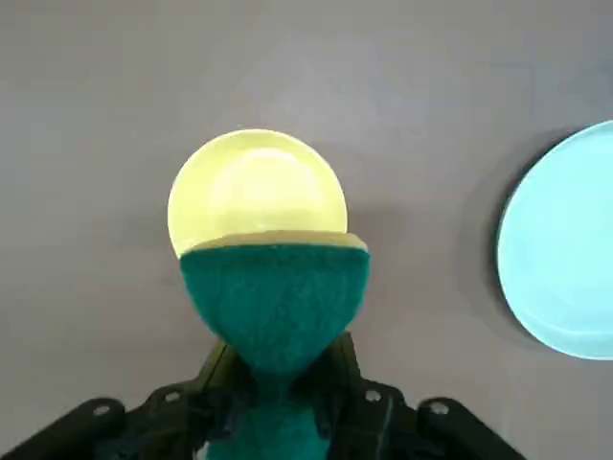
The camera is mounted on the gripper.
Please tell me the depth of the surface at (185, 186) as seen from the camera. 25.0 cm
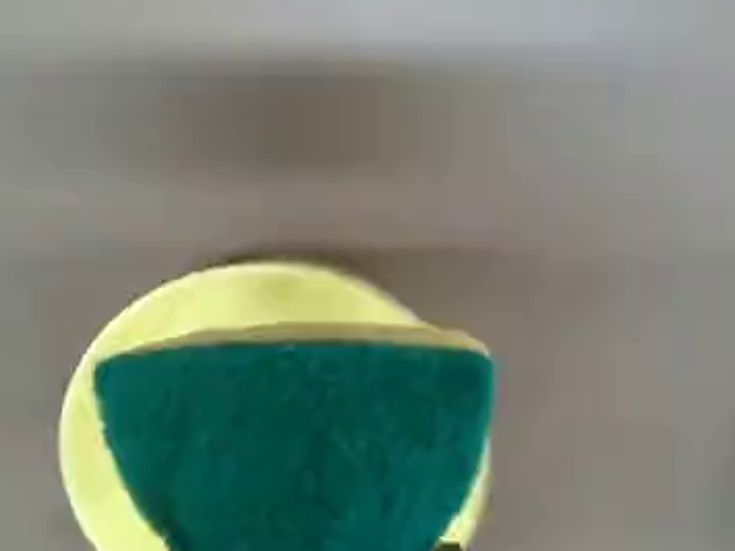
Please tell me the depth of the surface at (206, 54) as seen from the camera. 23.0 cm
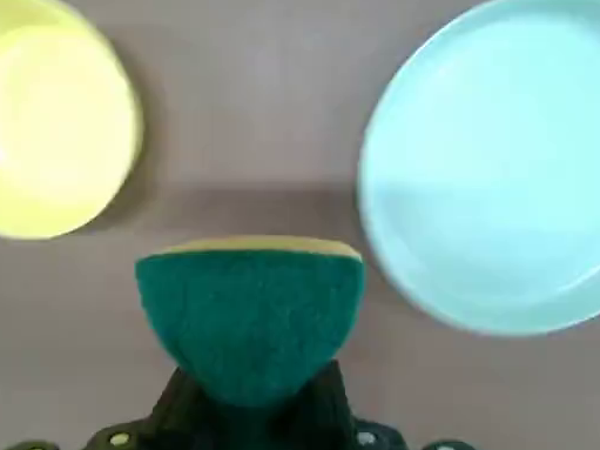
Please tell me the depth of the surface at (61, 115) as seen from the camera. 25.7 cm
